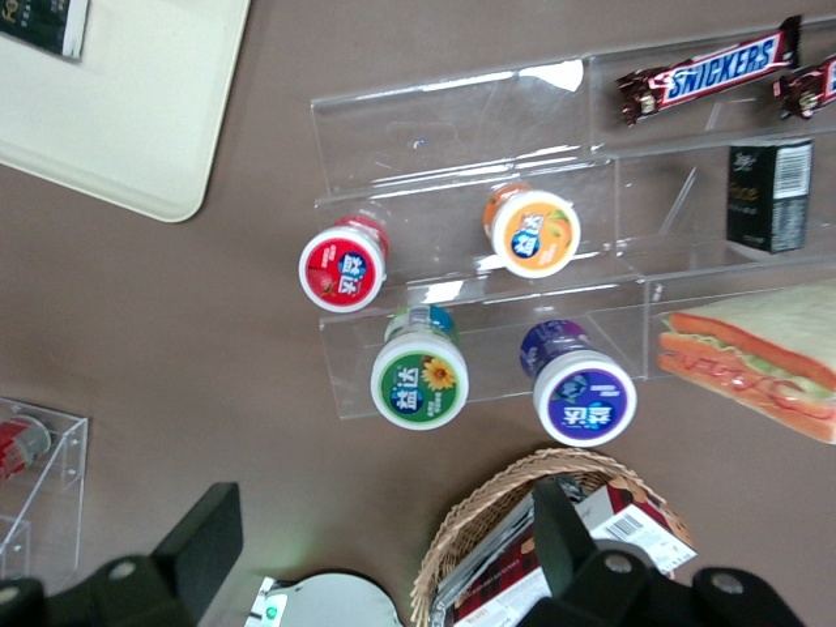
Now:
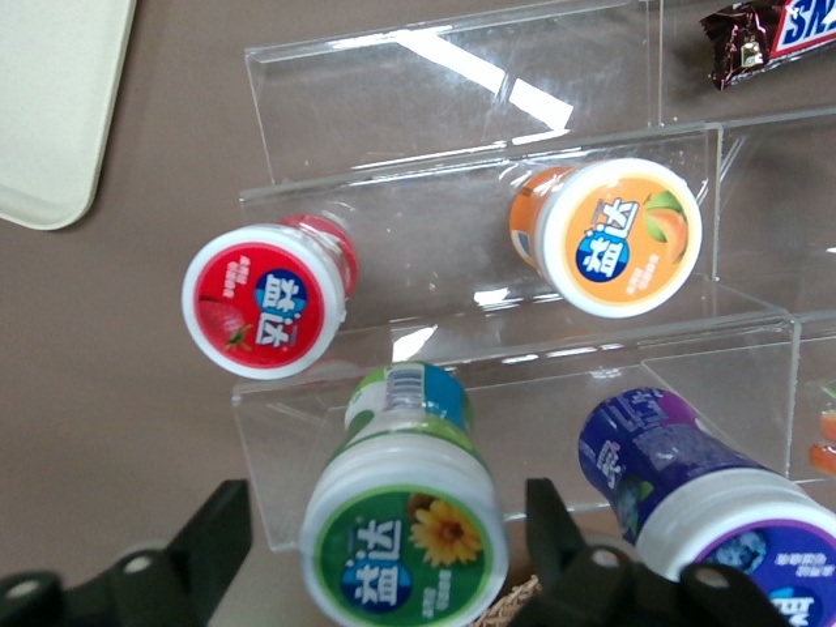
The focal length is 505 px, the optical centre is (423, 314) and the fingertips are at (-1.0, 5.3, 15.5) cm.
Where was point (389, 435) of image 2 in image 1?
[412, 332]
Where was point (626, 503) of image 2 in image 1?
[534, 374]
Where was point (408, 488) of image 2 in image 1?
[421, 353]
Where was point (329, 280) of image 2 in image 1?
[378, 257]
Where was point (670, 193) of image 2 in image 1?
[561, 211]
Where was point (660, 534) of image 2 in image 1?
[540, 381]
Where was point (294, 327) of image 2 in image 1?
[359, 283]
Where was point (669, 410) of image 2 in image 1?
[566, 329]
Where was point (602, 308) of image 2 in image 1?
[527, 272]
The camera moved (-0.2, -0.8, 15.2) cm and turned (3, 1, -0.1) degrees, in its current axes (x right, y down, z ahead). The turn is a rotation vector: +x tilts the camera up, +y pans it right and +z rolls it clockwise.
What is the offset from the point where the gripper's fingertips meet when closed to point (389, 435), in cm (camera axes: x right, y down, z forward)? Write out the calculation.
In image 1: (412, 332)
Lens distortion: small
With the camera's turn undone = (412, 332) rotated by (-3, -1, 0.1) degrees = (403, 359)
Disparity in y = 359 - 435 = -76 px
Pixels from centre = 359 - 314 = 45 px
Depth = (focal length * move down - pixels from centre * move ahead) / disparity = (505 * (-0.8) - 45 * 15.2) / (-76) = (-404 - 684) / (-76) = -1088 / (-76) = 14.3 cm
Right of the camera = (x - centre x) * depth / focal length = (389 - 423) * 14.3 / 505 = -1.0 cm
Down from the camera = (y - centre y) * depth / focal length = (435 - 314) * 14.3 / 505 = 3.4 cm
Offset = (right, down, depth) - fingertips = (-1.0, 3.4, 14.3) - (-1.0, 5.3, 15.5) = (0.0, -1.9, -1.2) cm
Between the fingers? no
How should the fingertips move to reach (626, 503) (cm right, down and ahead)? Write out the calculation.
In image 1: (534, 374)
Lens distortion: small
With the camera's turn undone = (534, 374) rotated by (-3, -1, 0.1) degrees = (525, 401)
Disparity in y = 401 - 503 = -102 px
Pixels from centre = 401 - 314 = 87 px
Depth = (focal length * move down - pixels from centre * move ahead) / disparity = (505 * (-0.8) - 87 * 15.2) / (-102) = (-404 - 1322.4) / (-102) = -1726.4 / (-102) = 16.9 cm
Right of the camera = (x - centre x) * depth / focal length = (626 - 423) * 16.9 / 505 = 6.8 cm
Down from the camera = (y - centre y) * depth / focal length = (503 - 314) * 16.9 / 505 = 6.3 cm
Offset = (right, down, depth) - fingertips = (6.8, 6.3, 16.9) - (-1.0, 5.3, 15.5) = (7.8, 1.0, 1.4) cm
Between the fingers? no
